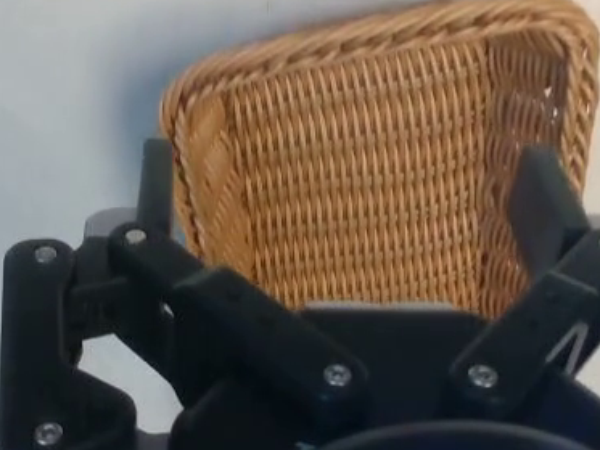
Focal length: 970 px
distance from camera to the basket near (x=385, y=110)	0.494 m
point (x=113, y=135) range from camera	0.499 m
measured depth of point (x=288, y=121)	0.491 m
